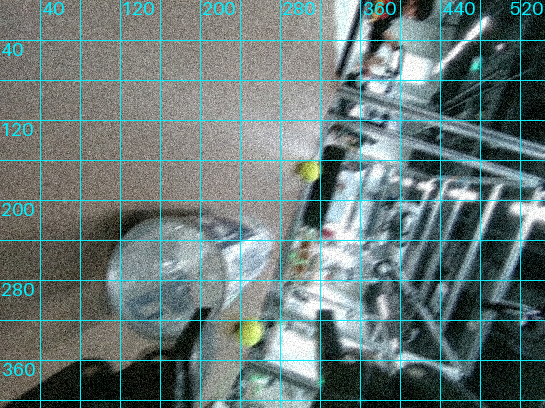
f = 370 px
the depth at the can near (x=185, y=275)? Approximately 32cm.
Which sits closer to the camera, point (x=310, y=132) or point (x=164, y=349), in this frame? Should be point (x=164, y=349).
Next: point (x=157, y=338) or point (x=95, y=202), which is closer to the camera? It looks like point (x=95, y=202) is nearer.
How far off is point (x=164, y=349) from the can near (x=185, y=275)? Estimated: 20cm.
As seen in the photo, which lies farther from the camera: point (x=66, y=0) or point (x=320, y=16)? I'd go with point (x=320, y=16).
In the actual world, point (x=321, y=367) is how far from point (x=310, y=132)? approx 104cm
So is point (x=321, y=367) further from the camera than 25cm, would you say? No
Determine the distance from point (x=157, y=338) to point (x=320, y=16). Best guess: 61cm.
